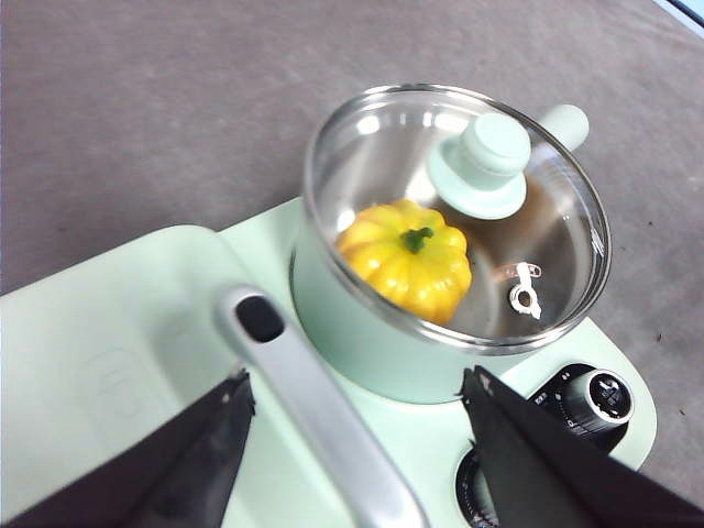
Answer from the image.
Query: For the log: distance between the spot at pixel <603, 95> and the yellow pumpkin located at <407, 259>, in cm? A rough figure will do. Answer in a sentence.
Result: The spot at pixel <603, 95> and the yellow pumpkin located at <407, 259> are 45 centimetres apart.
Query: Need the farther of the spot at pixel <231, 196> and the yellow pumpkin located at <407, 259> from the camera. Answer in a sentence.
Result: Of the spot at pixel <231, 196> and the yellow pumpkin located at <407, 259>, the camera is farther from the spot at pixel <231, 196>.
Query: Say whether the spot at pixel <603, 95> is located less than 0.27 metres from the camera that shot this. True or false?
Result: false
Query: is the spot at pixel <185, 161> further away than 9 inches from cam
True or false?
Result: true
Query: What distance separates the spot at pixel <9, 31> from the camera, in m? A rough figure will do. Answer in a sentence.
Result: From the lens, the spot at pixel <9, 31> is about 0.44 metres away.
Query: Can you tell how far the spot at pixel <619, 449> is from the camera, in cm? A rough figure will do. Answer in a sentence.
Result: Measured from the camera, the spot at pixel <619, 449> is 30 centimetres away.
